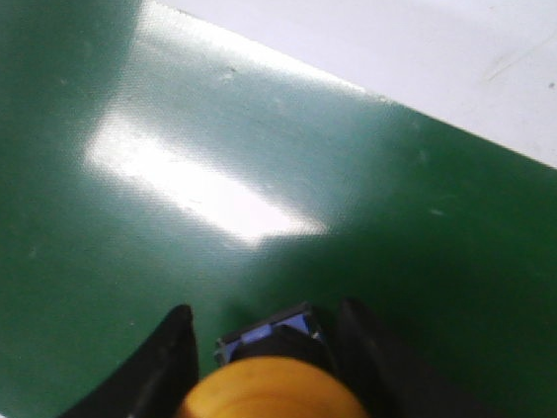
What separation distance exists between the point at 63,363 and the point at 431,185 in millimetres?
133

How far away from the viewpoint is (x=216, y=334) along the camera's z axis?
15.7 cm

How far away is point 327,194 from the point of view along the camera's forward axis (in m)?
0.154

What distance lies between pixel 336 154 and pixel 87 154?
8.5 centimetres

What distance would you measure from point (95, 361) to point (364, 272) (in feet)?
0.306

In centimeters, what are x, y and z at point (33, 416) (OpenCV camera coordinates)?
(-8.1, 6.8, 16.0)

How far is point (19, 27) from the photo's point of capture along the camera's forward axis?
167mm

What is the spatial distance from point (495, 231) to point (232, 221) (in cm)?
8.2

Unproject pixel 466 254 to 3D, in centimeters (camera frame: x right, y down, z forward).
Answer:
(5.7, 1.4, 15.0)

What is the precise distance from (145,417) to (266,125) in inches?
4.11

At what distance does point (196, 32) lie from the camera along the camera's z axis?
0.164 metres

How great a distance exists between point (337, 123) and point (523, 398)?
10.0 cm

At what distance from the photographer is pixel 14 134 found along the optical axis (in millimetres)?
169

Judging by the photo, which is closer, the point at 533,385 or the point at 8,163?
the point at 533,385

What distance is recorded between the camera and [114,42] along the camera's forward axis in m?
0.163

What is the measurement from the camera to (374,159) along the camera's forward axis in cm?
15.3

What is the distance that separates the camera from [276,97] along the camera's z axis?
15.7 centimetres

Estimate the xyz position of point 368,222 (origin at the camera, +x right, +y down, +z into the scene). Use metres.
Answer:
(0.028, 0.004, 0.153)

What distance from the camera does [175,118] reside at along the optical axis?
160 millimetres
